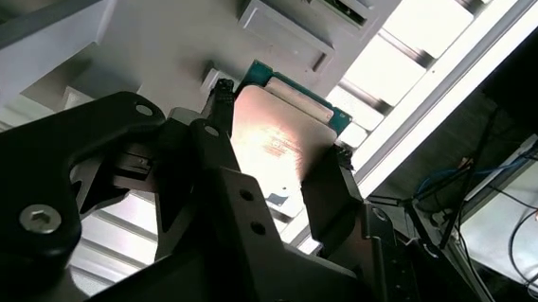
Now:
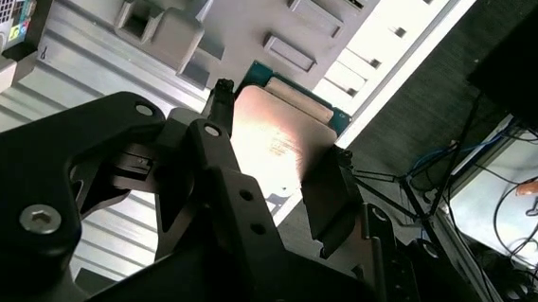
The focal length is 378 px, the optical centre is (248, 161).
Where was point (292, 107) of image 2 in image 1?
moved
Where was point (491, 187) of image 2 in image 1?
[507, 212]
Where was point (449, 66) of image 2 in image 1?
hidden
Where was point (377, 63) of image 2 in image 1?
[387, 108]
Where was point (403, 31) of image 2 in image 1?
[428, 57]
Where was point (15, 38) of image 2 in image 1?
out of view
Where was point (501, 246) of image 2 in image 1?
[517, 274]
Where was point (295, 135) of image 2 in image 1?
moved
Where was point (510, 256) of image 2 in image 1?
[526, 284]
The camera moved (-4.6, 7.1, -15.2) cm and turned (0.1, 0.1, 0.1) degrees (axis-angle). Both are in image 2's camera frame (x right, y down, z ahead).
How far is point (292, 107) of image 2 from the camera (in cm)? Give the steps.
In image 1: it moved, so can't triangulate
Depth: about 13.9 cm
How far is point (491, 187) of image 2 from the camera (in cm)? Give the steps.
In image 1: (507, 212)
Lens distortion: small
Without the rotation = (507, 212) rotated by (-0.1, -0.1, -0.1) degrees = (506, 212)
Shift in y = 212 - 187 = 25 px
Pixels from centre = 212 - 161 = 51 px
Depth = (focal length * move down - pixels from centre * move ahead) / shift = (378 * 7.1 - 51 * (-15.2)) / 25 = (2683.8 - (-775.2)) / 25 = 3459 / 25 = 138.4 cm
